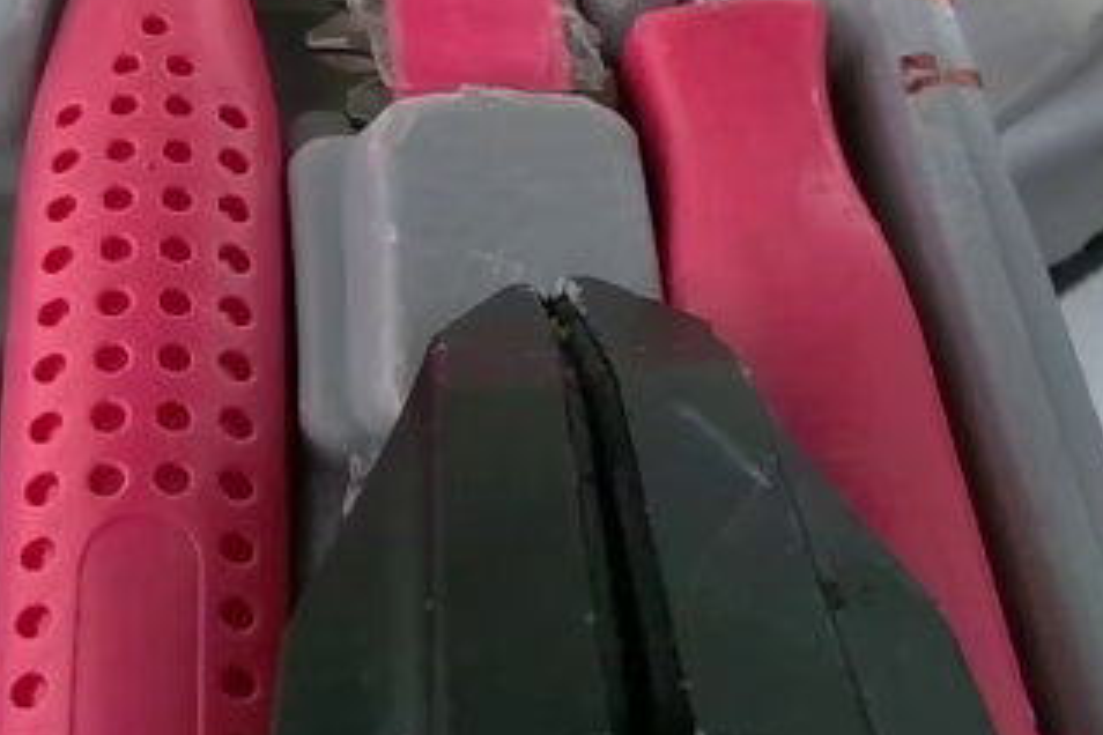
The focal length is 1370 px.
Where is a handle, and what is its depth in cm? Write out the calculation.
Pixel: (133, 636)
Opposite edges: (2, 472), (285, 497)
Size in pixels = √((285 − 2)² + (497 − 472)²) = 284 px
Real size ≈ 2.0 cm
Depth = focal length × real size / size in pixels = 1370 × 2.0 / 284 = 9.6 cm
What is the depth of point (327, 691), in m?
0.063
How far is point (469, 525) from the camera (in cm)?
6.7
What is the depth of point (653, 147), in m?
0.115
